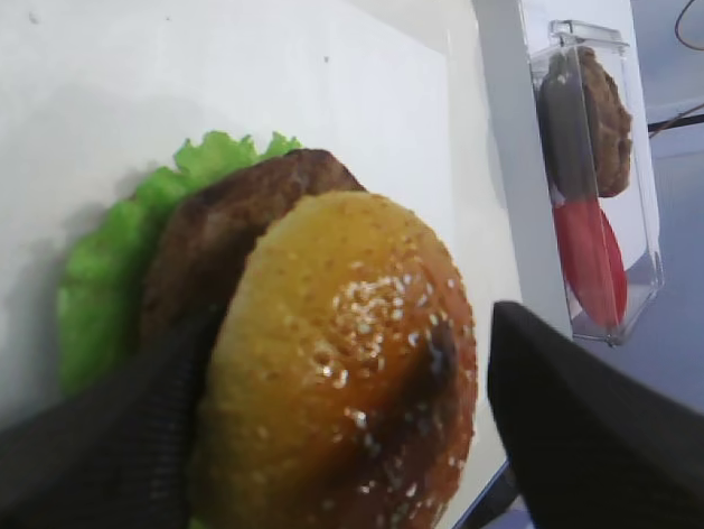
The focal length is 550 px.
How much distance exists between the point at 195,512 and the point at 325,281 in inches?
1.80

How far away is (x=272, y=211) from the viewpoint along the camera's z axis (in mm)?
137

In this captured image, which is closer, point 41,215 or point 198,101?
point 41,215

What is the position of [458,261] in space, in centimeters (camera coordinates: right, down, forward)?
(5.6, -0.2, 29.1)

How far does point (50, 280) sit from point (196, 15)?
9.4 centimetres

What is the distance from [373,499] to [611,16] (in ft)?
1.90

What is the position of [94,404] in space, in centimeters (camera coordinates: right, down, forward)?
(-3.6, 2.0, 7.9)

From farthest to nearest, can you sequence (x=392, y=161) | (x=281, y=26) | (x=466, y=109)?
(x=466, y=109)
(x=392, y=161)
(x=281, y=26)

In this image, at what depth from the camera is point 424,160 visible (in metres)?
0.27

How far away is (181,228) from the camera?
130mm

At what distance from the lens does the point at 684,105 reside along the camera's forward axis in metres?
0.96

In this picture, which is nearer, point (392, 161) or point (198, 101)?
point (198, 101)

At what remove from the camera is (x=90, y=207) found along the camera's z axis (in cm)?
14.7

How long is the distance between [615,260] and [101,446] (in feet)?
1.13

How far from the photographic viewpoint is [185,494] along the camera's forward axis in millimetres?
99

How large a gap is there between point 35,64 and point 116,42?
0.080 feet

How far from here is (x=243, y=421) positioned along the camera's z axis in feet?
0.30

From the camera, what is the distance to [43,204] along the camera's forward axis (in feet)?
0.45

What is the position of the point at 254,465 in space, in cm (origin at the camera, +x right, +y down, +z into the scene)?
(-1.6, 3.3, 9.2)

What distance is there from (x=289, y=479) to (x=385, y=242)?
4.6 centimetres

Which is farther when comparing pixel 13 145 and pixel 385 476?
pixel 13 145

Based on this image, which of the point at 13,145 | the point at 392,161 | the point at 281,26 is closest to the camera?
the point at 13,145

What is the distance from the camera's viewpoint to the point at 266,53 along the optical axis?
195mm
